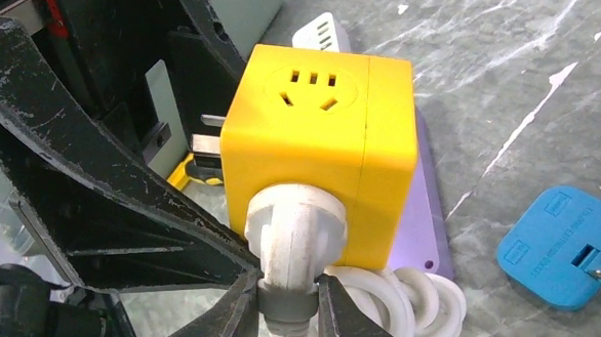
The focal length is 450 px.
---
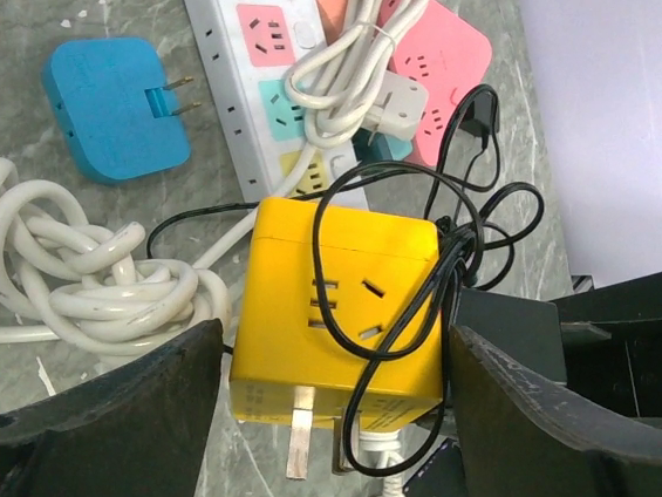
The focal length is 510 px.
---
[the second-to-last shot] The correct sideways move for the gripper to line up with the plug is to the right.
